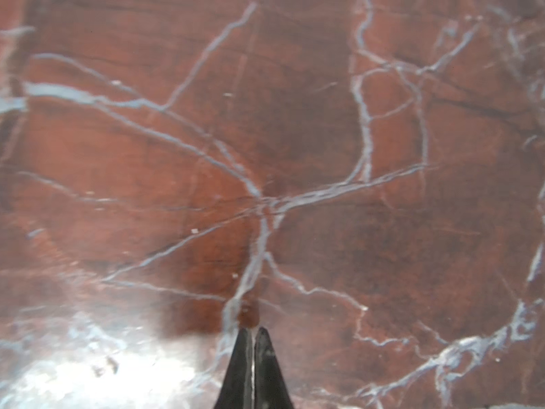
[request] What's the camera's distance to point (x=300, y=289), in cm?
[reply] 10.7
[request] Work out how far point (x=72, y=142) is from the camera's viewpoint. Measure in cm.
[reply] 7.7
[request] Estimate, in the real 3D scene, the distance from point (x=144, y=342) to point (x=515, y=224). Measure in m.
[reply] 0.191
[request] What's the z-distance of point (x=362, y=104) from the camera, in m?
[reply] 0.105
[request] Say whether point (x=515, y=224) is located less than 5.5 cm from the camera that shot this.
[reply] Nope
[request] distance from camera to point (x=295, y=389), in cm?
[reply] 11.3
